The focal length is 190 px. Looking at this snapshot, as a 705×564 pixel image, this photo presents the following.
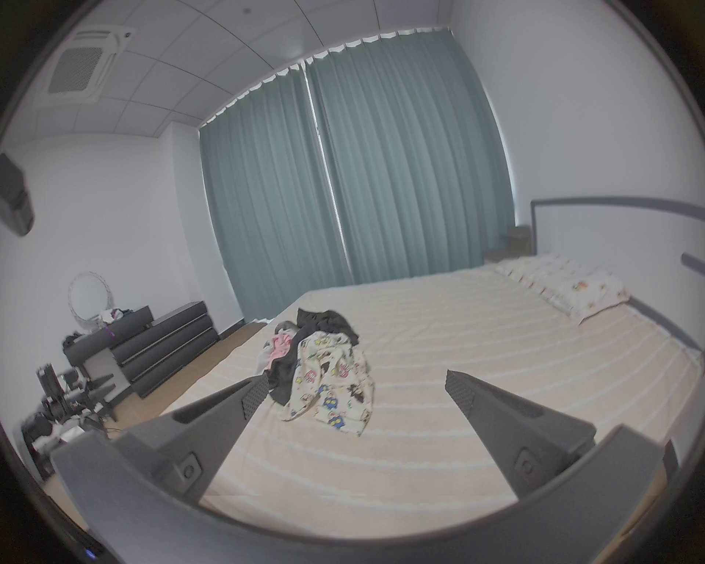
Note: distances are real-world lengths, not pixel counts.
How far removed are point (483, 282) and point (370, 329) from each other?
0.75 m

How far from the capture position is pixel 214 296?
2.06m

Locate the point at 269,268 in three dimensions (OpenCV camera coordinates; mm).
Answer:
(-962, -166, 2111)

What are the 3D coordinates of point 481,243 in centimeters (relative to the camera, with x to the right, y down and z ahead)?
(120.9, -36.7, 155.0)

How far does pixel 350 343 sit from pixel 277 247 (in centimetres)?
162.2

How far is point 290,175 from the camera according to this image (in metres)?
1.71

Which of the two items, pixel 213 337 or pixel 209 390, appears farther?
pixel 213 337

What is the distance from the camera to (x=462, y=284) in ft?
3.52

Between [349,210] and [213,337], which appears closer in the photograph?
[349,210]

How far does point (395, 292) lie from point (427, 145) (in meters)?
1.31

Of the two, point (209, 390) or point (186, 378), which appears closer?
point (209, 390)

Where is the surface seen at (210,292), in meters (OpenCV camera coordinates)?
(-1.752, 0.128, 2.023)

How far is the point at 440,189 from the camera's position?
4.792ft

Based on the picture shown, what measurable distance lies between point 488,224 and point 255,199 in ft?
7.90

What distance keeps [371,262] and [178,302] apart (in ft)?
7.94

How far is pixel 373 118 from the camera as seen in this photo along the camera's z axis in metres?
1.37

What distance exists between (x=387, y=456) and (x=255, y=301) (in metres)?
2.44

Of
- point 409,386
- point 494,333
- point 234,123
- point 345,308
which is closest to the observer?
point 409,386

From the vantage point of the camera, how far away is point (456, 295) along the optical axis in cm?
95.2

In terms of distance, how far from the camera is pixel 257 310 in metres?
2.37

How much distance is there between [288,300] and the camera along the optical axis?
85.74 inches

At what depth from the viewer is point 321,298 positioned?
1.45 m

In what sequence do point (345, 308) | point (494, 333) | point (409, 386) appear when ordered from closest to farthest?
point (409, 386) → point (494, 333) → point (345, 308)
